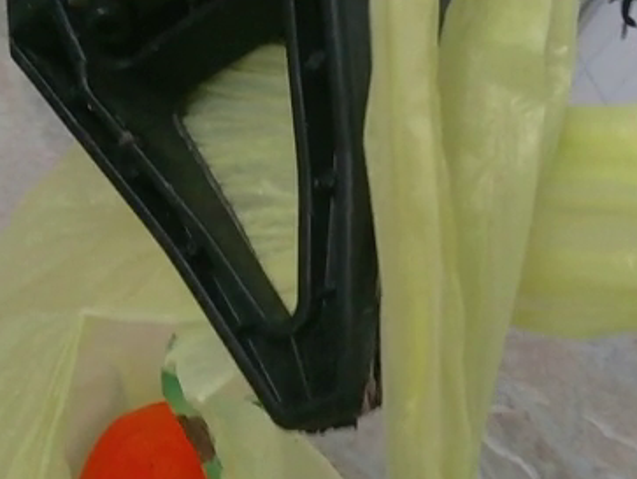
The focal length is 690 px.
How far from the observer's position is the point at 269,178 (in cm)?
11.3

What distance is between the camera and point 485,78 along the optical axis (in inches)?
2.97

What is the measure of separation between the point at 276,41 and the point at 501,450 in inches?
15.02

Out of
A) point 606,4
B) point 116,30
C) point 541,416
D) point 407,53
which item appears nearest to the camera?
point 407,53

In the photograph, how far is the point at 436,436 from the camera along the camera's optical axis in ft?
0.225

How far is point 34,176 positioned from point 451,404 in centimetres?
42.3

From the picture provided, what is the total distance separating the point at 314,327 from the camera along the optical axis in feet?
0.308

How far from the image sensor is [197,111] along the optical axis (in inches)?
4.78

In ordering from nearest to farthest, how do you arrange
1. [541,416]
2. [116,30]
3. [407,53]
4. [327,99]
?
1. [407,53]
2. [327,99]
3. [116,30]
4. [541,416]

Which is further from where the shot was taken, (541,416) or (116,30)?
(541,416)

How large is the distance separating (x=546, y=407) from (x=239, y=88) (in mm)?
418

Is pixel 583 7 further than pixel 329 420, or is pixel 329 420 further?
pixel 583 7

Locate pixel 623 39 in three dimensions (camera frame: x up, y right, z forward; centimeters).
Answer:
(22.1, 33.5, 72.9)

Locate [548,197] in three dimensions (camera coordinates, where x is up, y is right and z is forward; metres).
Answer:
(0.005, 0.028, 0.081)

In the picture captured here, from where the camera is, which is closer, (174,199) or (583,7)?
(174,199)

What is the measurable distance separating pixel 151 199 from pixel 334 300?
0.034 m

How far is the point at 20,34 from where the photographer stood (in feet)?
0.377

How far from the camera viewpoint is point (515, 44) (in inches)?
2.96

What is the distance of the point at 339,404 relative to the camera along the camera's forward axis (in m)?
0.090

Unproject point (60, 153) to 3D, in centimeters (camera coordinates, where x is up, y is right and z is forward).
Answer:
(5.4, -16.2, 46.6)

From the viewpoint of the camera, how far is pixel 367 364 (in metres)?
0.090

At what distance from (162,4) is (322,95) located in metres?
0.036

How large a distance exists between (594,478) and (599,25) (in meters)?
0.542
